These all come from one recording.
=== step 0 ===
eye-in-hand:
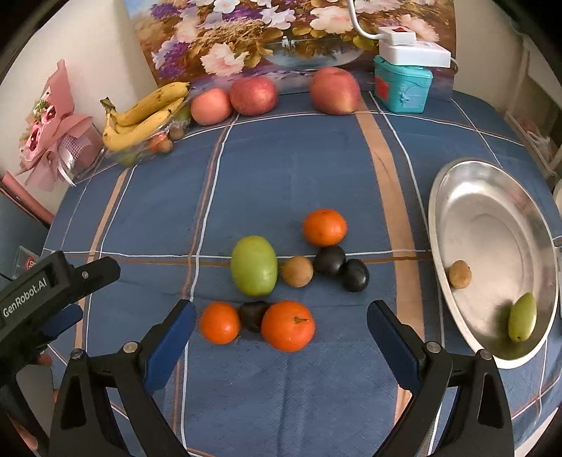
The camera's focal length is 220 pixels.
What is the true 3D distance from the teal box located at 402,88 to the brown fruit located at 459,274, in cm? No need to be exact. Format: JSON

{"result_cm": 26}

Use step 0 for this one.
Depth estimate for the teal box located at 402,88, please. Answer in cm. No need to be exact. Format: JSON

{"result_cm": 22}

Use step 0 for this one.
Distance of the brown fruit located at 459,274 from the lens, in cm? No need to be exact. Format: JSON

{"result_cm": 14}

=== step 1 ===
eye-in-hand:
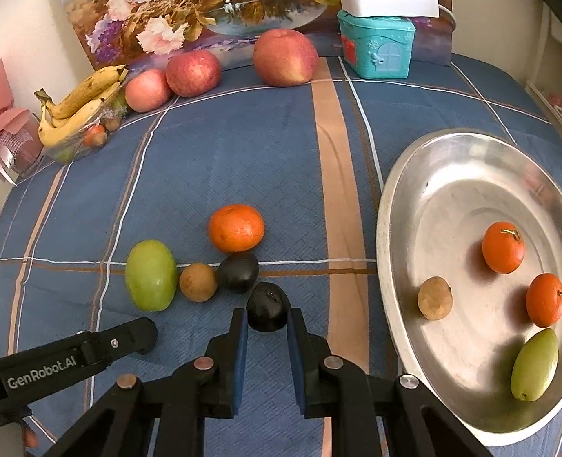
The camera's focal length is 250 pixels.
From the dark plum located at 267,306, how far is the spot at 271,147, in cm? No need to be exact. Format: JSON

{"result_cm": 14}

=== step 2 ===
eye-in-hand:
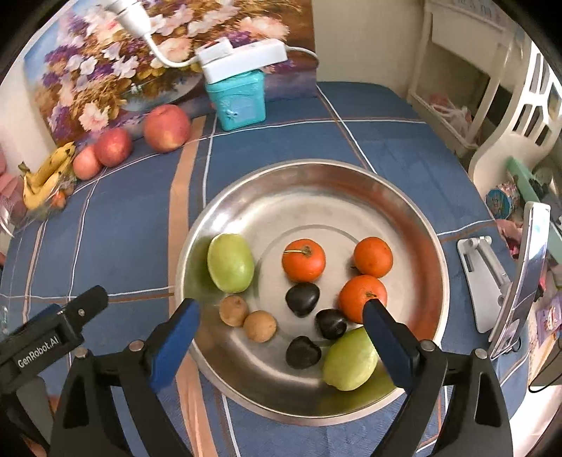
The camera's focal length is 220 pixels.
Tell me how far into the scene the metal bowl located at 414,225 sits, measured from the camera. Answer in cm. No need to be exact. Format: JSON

{"result_cm": 18}

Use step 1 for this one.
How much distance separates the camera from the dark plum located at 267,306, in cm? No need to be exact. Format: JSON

{"result_cm": 12}

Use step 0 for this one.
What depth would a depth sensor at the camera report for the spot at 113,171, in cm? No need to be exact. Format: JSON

{"result_cm": 36}

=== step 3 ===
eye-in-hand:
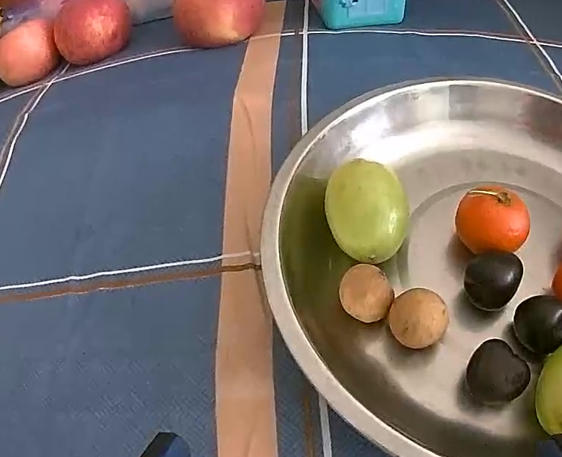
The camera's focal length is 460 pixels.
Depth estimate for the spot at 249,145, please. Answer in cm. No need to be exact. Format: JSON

{"result_cm": 27}

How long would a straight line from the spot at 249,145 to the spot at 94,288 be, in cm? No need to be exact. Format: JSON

{"result_cm": 12}

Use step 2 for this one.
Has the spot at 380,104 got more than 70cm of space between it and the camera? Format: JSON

{"result": false}

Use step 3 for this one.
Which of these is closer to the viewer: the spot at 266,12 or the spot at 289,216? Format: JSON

{"result": "spot at 289,216"}

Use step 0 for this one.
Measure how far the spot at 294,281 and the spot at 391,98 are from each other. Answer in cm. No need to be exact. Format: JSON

{"result_cm": 31}

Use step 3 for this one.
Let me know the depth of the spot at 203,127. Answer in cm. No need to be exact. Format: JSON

{"result_cm": 29}

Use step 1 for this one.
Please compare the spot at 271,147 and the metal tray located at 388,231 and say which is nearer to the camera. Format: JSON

{"result": "metal tray located at 388,231"}

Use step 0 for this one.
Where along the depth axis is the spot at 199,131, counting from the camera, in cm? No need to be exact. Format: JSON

{"result_cm": 32}

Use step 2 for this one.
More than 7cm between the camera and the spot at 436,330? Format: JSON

{"result": true}

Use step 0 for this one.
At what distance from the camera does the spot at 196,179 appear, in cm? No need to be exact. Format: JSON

{"result_cm": 27}

